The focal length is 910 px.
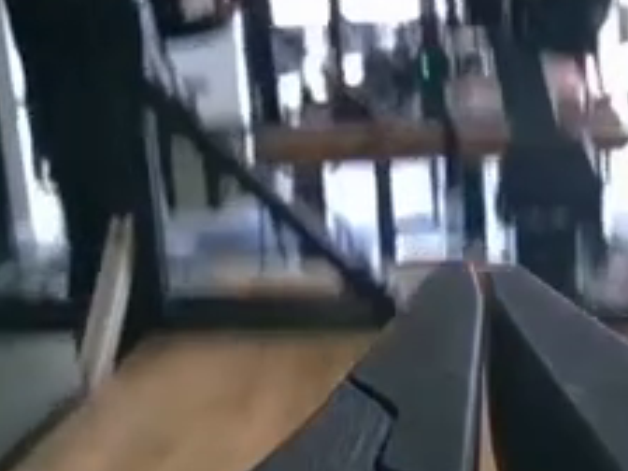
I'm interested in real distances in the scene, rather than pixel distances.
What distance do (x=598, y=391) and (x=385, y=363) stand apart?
0.69 inches

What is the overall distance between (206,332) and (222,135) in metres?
0.180

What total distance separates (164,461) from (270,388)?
0.119 meters

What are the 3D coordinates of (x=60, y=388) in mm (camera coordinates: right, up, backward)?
(-201, -121, -771)

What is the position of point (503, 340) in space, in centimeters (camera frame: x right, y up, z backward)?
(1.9, -1.0, -8.9)

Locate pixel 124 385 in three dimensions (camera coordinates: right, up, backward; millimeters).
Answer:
(-149, -118, -764)

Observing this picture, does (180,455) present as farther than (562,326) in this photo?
Yes

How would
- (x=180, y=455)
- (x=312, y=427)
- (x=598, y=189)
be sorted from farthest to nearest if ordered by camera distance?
(x=598, y=189) → (x=180, y=455) → (x=312, y=427)

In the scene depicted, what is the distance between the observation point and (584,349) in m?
0.080

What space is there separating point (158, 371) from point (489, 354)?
713 millimetres

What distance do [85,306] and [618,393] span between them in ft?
2.767

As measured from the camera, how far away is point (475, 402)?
7.2 cm

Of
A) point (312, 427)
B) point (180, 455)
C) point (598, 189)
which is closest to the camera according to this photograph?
point (312, 427)

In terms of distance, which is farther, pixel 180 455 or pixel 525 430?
pixel 180 455

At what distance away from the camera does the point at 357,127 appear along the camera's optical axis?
6.572ft

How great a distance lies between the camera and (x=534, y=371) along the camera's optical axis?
3.21 inches

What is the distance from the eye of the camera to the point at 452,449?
0.064 metres

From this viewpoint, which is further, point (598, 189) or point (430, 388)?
point (598, 189)

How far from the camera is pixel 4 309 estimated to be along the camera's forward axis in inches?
35.90

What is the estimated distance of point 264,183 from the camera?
2.728 feet

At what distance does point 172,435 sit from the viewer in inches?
26.30

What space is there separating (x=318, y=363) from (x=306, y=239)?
0.397ft

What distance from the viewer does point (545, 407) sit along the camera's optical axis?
0.078 metres
